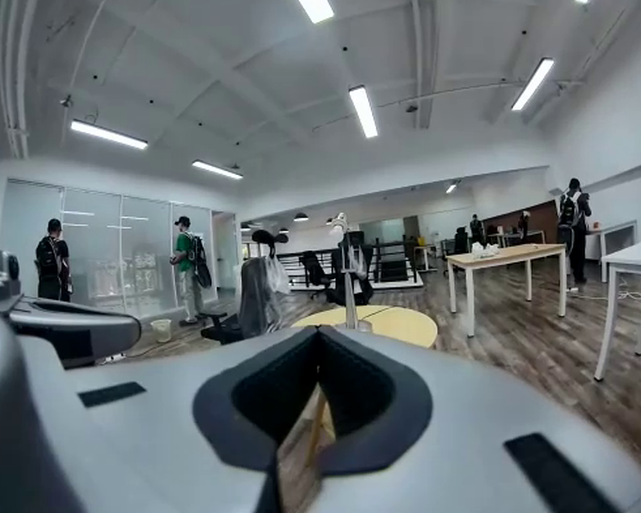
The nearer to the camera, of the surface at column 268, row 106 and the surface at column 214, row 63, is the surface at column 214, row 63.
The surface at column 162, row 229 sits 358 centimeters from the camera.
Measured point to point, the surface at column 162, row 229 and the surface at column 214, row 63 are 341 centimeters apart.
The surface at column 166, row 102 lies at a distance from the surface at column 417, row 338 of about 451 centimeters.
